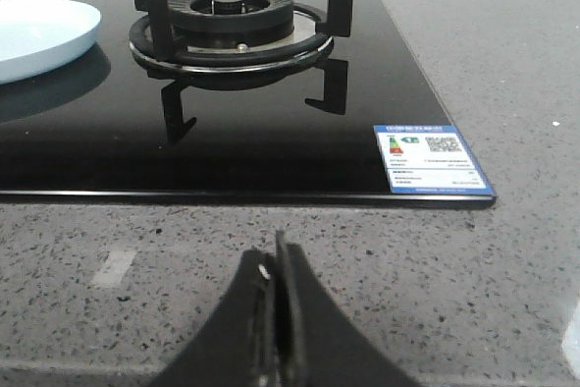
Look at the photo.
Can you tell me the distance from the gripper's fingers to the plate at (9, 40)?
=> 411 millimetres, roughly.
